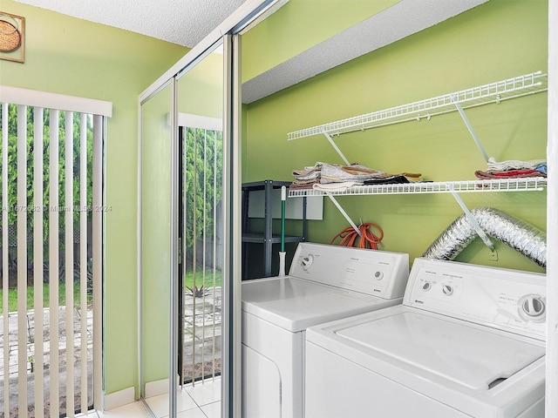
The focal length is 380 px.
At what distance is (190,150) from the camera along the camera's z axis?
82.4 inches

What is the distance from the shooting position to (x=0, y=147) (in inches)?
89.4

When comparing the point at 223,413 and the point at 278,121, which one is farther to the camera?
the point at 278,121

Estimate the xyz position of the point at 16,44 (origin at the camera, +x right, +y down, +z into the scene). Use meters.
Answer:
(-1.61, -1.01, 2.34)

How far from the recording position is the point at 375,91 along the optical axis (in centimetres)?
219

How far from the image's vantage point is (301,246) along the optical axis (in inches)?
94.0

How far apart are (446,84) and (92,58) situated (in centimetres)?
225

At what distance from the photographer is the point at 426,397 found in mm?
994

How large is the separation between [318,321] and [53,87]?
2232mm

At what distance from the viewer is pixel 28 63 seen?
238 centimetres

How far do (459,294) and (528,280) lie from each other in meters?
0.26

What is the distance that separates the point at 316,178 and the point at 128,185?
144cm

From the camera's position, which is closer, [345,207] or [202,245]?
[202,245]

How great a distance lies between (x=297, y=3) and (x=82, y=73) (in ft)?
4.90

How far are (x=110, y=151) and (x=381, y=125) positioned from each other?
1.83 meters

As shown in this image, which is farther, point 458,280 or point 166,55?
point 166,55

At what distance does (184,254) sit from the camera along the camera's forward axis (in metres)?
2.18

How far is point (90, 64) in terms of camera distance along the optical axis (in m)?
2.58

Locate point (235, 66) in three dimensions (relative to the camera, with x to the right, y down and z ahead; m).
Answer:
(-0.19, -0.62, 1.67)

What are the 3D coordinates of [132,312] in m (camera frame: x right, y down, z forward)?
(-1.07, 0.75, 2.76)

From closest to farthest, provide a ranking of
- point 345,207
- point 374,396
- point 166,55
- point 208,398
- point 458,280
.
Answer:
point 374,396 < point 458,280 < point 208,398 < point 345,207 < point 166,55

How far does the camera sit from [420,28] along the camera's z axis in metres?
1.91

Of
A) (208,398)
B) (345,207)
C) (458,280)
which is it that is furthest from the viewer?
(345,207)
